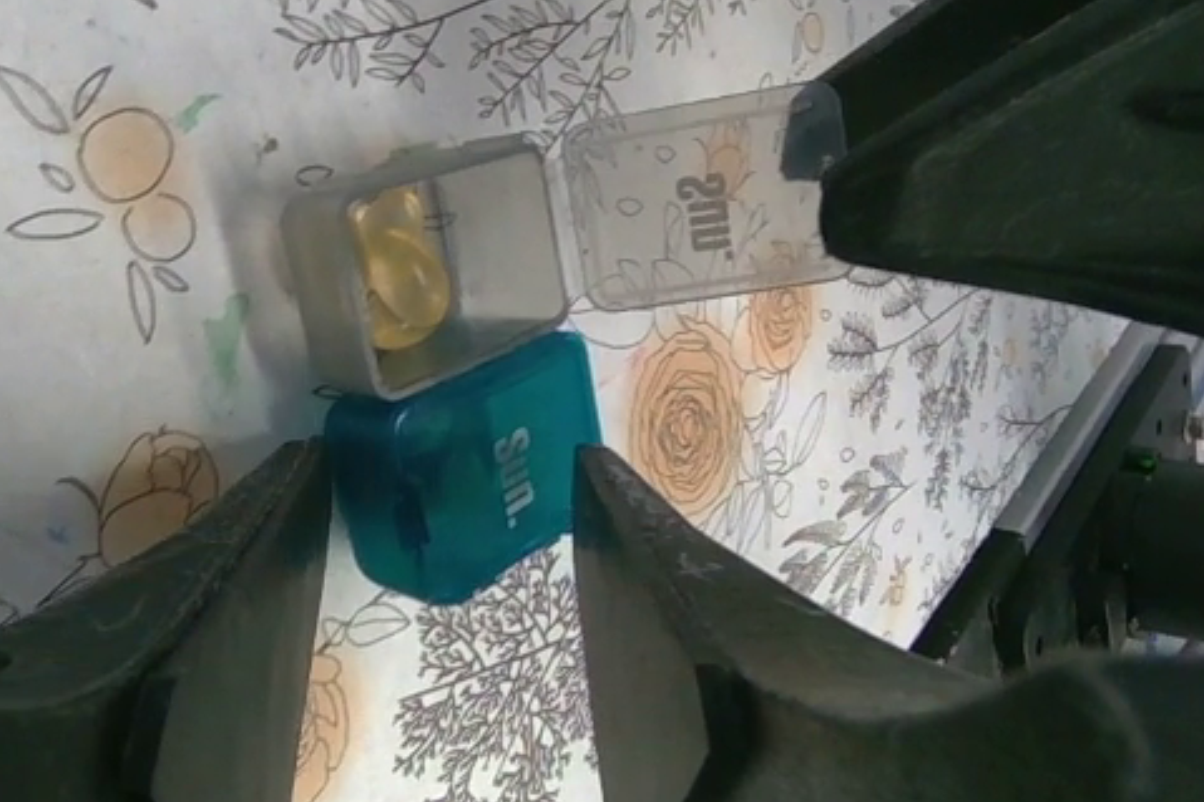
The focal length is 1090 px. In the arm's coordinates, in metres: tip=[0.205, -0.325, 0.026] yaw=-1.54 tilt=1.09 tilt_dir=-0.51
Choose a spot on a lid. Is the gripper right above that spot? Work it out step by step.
Lid: pixel (695, 222)
Spot straight below the gripper: (444, 469)
Offset right in the image: about 0.028 m
Offset up in the image: about 0.034 m
Image right, in the arm's axes = (cos(yaw), sin(yaw)) = (cos(-1.54), sin(-1.54)) = (0.031, -1.000)
Image up, in the arm's axes = (-sin(yaw), cos(yaw)) = (1.000, 0.031)
Move = offset right * image right + offset up * image up = 0.028 * (0.031, -1.000) + 0.034 * (1.000, 0.031) = (0.035, -0.027) m
Goal = tip + move = (0.205, -0.325) + (0.035, -0.027) = (0.240, -0.352) m
Length of the move = sqrt(0.035^2 + (-0.027)^2) = 0.044 m
Lined up (within 0.02 m)? 0.044 >= 0.02, so no
